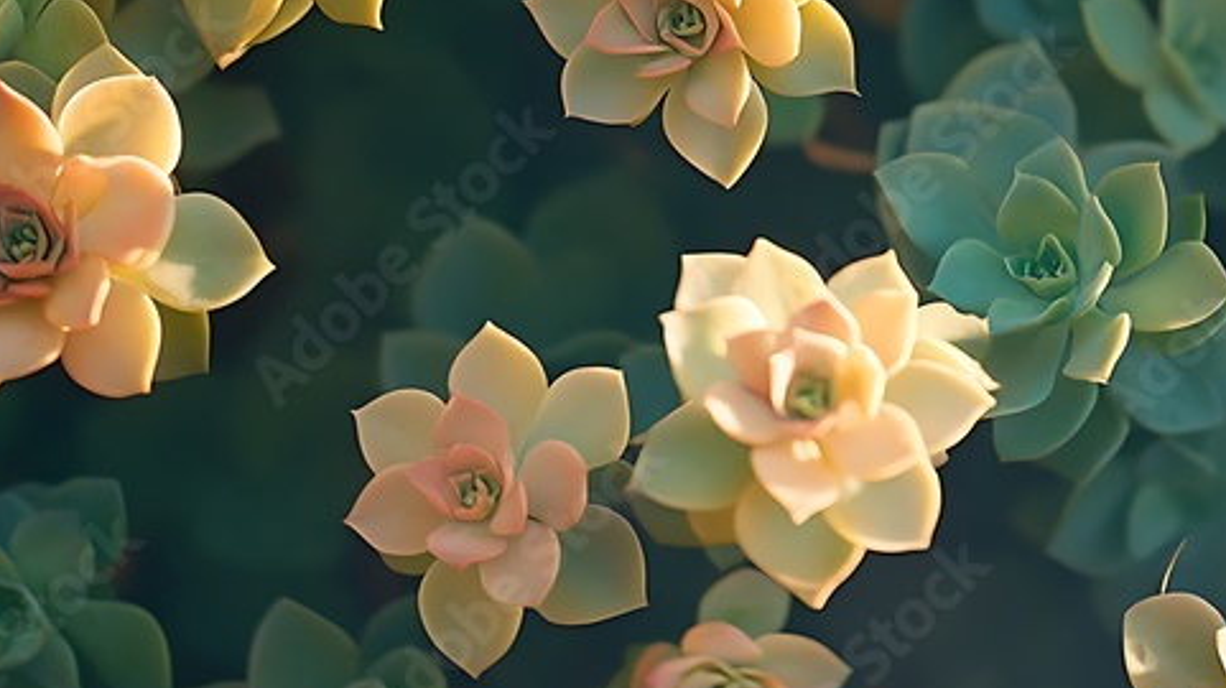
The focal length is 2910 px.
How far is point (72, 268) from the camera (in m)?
0.419
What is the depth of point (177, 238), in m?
0.430
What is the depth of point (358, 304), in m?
0.485
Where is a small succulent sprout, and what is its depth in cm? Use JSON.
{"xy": [62, 235], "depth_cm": 41.9}
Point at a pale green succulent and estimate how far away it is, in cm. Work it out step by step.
Position in the image: (1046, 245)
Endpoints: (934, 103), (1153, 352)
Size in the image = √((1153 - 934)² + (352 - 103)²) = 332 px
Physical size ≈ 5.1 cm
Depth = focal length × physical size / size in the image = 2910 × 5.1 / 332 = 44.7 cm
